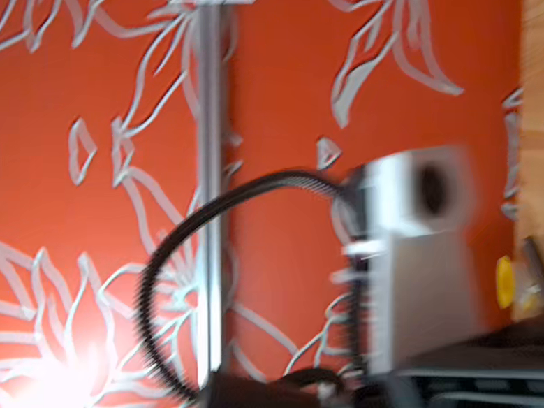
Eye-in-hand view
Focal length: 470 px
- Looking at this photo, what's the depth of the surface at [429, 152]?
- ~7.0 inches
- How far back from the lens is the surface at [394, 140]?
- ~25.7 inches
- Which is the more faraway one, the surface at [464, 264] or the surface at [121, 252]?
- The surface at [121, 252]
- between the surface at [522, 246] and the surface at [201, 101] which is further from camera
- The surface at [201, 101]
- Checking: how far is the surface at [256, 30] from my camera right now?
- ~26.5 inches
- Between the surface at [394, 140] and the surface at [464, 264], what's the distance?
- ~19.1 inches
